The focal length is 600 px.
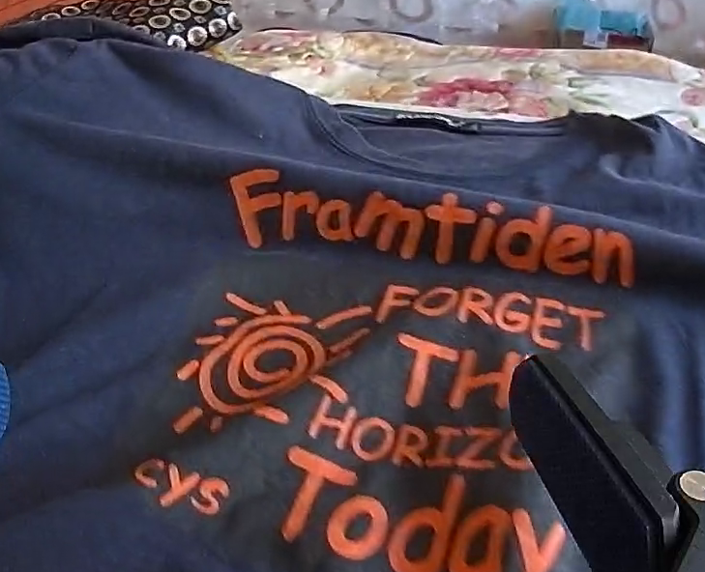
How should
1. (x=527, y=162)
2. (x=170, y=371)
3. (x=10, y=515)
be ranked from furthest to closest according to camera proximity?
1. (x=527, y=162)
2. (x=170, y=371)
3. (x=10, y=515)

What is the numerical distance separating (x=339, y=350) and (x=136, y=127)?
221 mm

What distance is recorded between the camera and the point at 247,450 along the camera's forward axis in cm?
23.1

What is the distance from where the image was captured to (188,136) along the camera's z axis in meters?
0.39

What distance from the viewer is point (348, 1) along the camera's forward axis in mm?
1979

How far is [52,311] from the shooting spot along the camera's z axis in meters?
0.29

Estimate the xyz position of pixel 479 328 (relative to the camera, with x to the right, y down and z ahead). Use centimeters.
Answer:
(6.0, 2.1, 28.1)

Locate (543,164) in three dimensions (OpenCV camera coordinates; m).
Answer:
(0.130, -0.077, 0.386)

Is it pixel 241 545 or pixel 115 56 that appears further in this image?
pixel 115 56

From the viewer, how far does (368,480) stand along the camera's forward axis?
218 mm

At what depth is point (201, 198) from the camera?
33.9 centimetres

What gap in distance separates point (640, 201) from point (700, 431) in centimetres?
17.7

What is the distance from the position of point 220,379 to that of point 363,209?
5.05 inches

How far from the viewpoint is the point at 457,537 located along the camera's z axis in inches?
7.75

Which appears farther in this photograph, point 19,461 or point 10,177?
point 10,177

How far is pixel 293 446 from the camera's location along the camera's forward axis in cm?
23.2

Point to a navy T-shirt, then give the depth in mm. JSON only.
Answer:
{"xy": [119, 226], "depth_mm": 326}

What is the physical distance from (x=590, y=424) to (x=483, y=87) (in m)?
1.18
